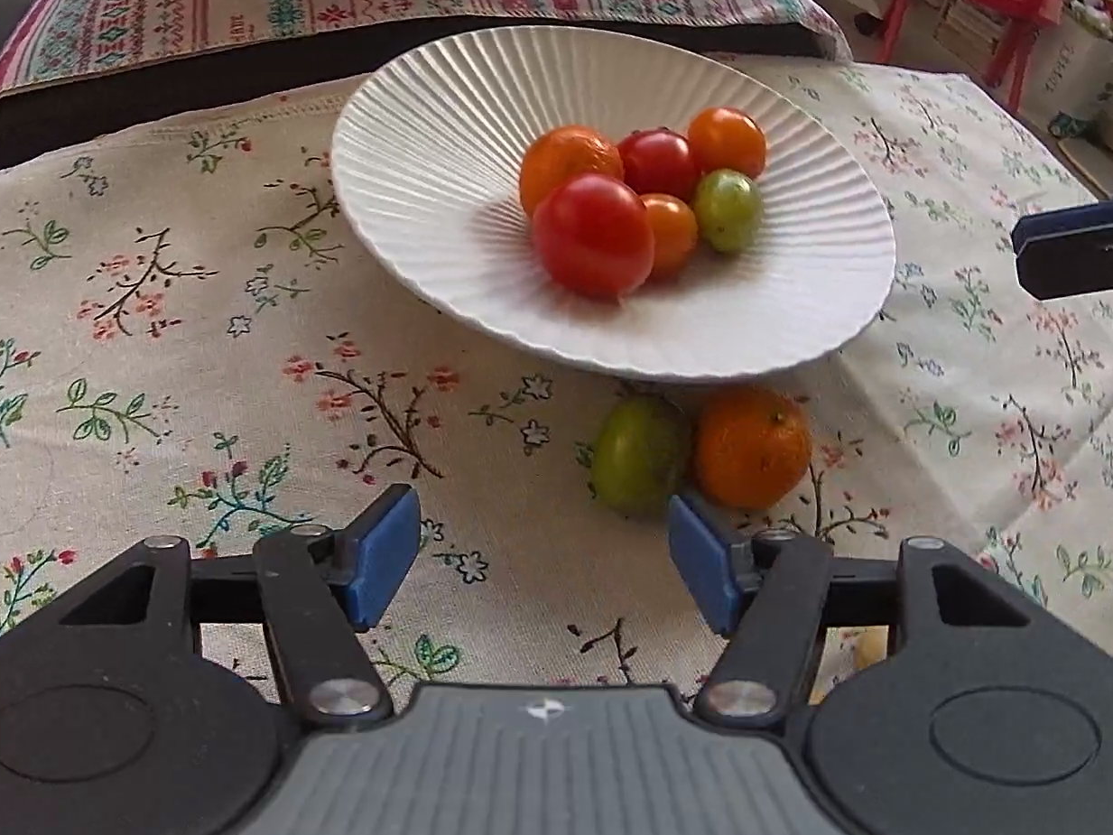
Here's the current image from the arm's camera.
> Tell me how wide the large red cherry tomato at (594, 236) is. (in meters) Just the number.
0.036
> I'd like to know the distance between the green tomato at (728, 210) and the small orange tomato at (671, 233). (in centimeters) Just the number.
2.7
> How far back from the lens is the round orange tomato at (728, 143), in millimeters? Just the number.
257
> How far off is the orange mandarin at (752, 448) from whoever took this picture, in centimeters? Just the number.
18.0
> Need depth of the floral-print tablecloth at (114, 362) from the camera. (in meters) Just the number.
0.198
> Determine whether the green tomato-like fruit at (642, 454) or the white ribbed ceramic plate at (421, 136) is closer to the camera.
green tomato-like fruit
